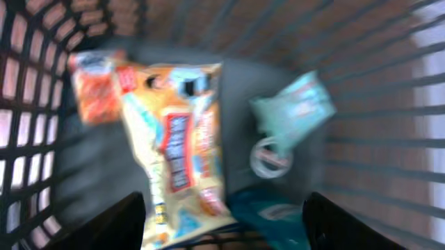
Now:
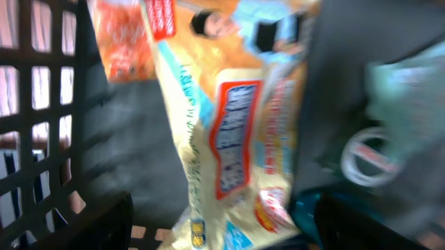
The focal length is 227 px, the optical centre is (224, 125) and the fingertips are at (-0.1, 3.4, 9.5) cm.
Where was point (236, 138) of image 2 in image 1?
[180, 151]
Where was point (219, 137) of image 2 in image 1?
[169, 150]
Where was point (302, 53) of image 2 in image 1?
[214, 96]
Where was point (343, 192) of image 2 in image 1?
[261, 187]
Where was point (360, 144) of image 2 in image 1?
[259, 150]
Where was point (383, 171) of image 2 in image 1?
[280, 165]
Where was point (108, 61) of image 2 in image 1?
[86, 109]
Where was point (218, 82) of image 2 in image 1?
[165, 114]
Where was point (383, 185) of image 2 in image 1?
[284, 174]
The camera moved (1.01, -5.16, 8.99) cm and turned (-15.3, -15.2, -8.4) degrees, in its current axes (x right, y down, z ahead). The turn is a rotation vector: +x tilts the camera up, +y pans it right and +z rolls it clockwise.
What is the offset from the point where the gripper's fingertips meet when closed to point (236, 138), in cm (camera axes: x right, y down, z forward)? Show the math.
In image 1: (180, 151)
Lens distortion: small
Corrected for the turn = (180, 151) rotated by (15.3, 15.2, 8.4) degrees = (242, 88)
Shift in y = 88 - 138 = -50 px
Pixels from centre = 88 - 125 = -37 px
Depth = (focal length * move down - pixels from centre * move ahead) / shift = (227 * (-5.16) - (-37) * 8.99) / (-50) = (-1171.32 - (-332.63)) / (-50) = -838.69 / (-50) = 16.8 cm
Right of the camera = (x - centre x) * depth / focal length = (236 - 224) * 16.8 / 227 = 0.9 cm
Down from the camera = (y - centre y) * depth / focal length = (138 - 125) * 16.8 / 227 = 1.0 cm
From the fingertips = (right, down, depth) - fingertips = (0.9, 1.0, 16.8) - (-0.1, 3.4, 9.5) = (1.0, -2.4, 7.3) cm
If I closed now, would that point be between the fingertips? no
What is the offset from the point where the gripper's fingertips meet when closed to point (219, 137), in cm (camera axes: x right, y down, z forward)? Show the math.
In image 1: (169, 150)
Lens distortion: small
Corrected for the turn = (169, 150) rotated by (15.3, 15.2, 8.4) degrees = (232, 85)
Shift in y = 85 - 137 = -52 px
Pixels from centre = 85 - 125 = -40 px
Depth = (focal length * move down - pixels from centre * move ahead) / shift = (227 * (-5.16) - (-40) * 8.99) / (-52) = (-1171.32 - (-359.6)) / (-52) = -811.72 / (-52) = 15.6 cm
Right of the camera = (x - centre x) * depth / focal length = (219 - 224) * 15.6 / 227 = -0.3 cm
Down from the camera = (y - centre y) * depth / focal length = (137 - 125) * 15.6 / 227 = 0.8 cm
From the fingertips = (right, down, depth) - fingertips = (-0.3, 0.8, 15.6) - (-0.1, 3.4, 9.5) = (-0.2, -2.6, 6.1) cm
If I closed now, would that point be between the fingertips? no
